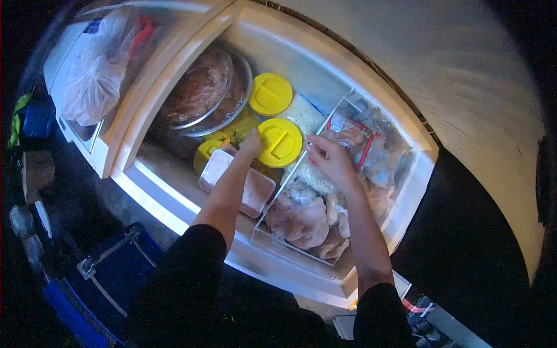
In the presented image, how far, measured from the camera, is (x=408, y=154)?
1.566 ft

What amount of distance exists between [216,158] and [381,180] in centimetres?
50.3

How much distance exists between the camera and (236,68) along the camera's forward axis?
545 millimetres

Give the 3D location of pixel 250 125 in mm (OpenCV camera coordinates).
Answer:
(-111, -229, 693)

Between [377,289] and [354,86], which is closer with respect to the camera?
[377,289]

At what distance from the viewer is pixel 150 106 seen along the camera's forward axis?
0.325 meters

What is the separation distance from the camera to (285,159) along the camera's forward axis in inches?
22.31

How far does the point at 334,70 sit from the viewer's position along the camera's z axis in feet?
1.353

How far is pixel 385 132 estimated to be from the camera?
0.431 m

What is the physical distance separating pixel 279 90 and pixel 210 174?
1.264 ft

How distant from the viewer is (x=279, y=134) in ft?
1.880

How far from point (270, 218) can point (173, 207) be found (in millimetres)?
259

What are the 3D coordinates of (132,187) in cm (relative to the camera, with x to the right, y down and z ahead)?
(-37.1, 1.4, 34.4)

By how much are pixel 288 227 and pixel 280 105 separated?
0.434 m

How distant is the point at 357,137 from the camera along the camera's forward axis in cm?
43.4

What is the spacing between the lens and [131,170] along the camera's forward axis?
0.357 metres

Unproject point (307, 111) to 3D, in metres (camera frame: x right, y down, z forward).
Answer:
(0.108, -0.259, 0.611)

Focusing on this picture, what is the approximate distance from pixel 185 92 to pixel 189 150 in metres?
0.233

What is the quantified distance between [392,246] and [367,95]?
1.509 ft
